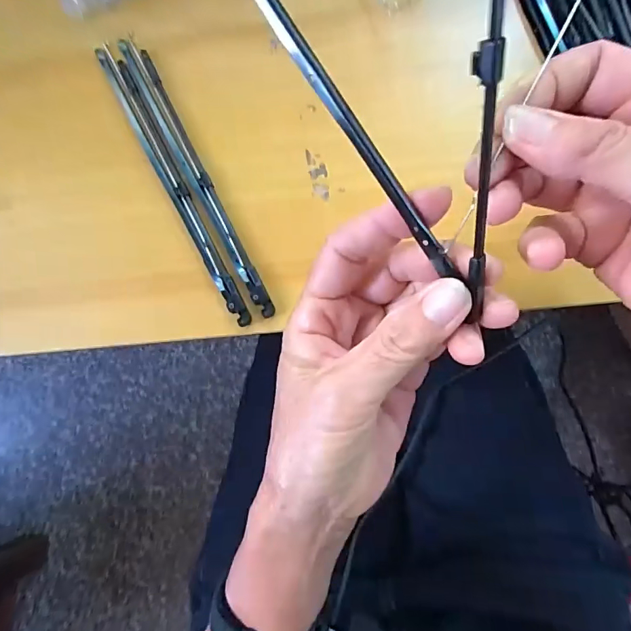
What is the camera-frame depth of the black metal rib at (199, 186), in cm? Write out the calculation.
Opposite edges: (127, 39), (267, 318)
Real size across the line of sight ~ 17.8 cm
Size in pixels = sqrt((267 - 127)**2 + (318 - 39)**2) = 312 px
Focal length ~ 430 px
Depth = focal length * real size / size in pixels = 430 * 17.8 / 312 = 24.5 cm
